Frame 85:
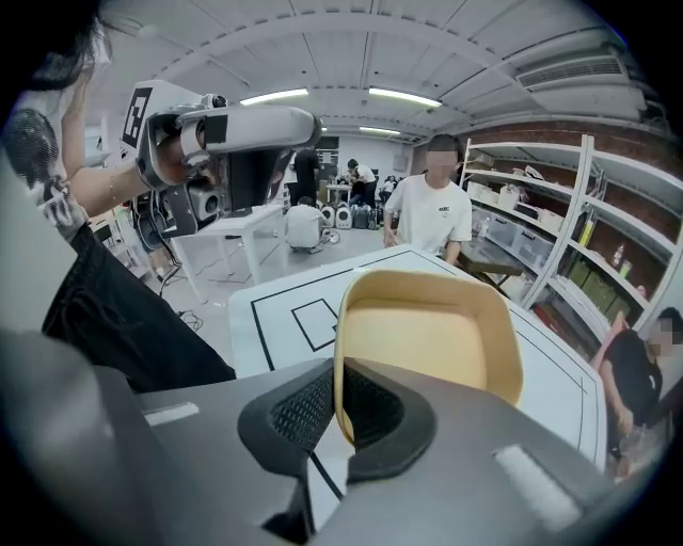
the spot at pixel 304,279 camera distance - 0.4 m
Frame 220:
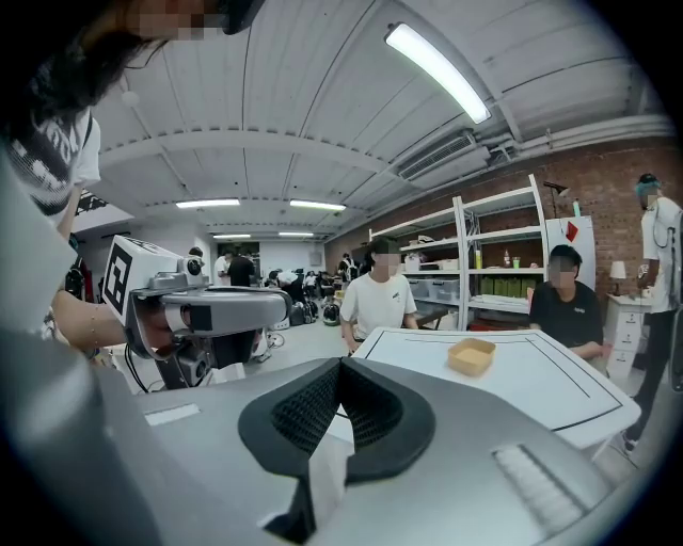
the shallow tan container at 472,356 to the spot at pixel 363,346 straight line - 0.4 m
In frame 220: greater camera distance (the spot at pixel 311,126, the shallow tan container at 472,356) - the spot at pixel 311,126
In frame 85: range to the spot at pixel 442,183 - 0.7 m
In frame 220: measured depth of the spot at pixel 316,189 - 3.3 m
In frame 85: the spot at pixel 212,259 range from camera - 2.0 m
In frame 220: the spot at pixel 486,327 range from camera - 1.6 m
